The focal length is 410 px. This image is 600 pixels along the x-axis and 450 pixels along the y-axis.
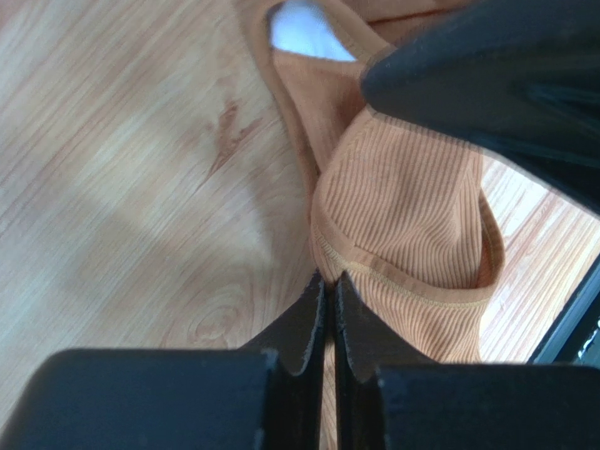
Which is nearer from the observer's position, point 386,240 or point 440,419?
point 440,419

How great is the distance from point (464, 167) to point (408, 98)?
88 millimetres

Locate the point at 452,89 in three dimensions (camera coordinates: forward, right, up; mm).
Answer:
(62, 24, 21)

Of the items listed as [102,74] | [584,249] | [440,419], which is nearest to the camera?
[440,419]

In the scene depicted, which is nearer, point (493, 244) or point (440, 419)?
point (440, 419)

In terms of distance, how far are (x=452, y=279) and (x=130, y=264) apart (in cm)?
11.8

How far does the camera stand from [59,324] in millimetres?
122

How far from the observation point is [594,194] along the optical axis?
0.07 meters

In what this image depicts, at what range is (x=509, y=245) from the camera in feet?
0.63

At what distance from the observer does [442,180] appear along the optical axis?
147 mm

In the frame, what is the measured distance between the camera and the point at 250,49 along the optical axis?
12.6cm

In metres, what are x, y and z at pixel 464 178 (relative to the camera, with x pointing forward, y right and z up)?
(0.150, 0.063, 0.018)

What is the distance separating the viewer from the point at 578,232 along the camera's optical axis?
0.691 ft

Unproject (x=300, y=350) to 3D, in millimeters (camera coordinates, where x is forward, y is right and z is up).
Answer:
(79, 0, -25)

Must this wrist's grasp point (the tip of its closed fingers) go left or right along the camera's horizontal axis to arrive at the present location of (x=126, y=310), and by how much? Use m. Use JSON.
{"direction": "left", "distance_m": 0.064}

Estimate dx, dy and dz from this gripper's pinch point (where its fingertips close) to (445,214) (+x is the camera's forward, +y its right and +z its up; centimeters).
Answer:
(0.2, 4.4, 2.4)

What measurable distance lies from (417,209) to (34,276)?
0.12 meters

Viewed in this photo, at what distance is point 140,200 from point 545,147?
0.348 feet

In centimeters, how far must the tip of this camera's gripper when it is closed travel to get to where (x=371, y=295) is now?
1.8

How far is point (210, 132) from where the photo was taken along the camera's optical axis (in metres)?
0.13

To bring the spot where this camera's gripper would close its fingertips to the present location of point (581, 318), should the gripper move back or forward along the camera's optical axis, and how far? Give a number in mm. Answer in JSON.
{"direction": "forward", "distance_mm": 87}

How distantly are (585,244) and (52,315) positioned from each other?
251mm

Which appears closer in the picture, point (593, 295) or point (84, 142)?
point (84, 142)

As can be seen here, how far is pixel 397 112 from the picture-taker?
0.08 m

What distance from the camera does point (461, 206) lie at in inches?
6.02

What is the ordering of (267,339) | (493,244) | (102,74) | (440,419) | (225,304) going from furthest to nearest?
(493,244) → (225,304) → (102,74) → (267,339) → (440,419)

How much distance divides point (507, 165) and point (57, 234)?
176mm
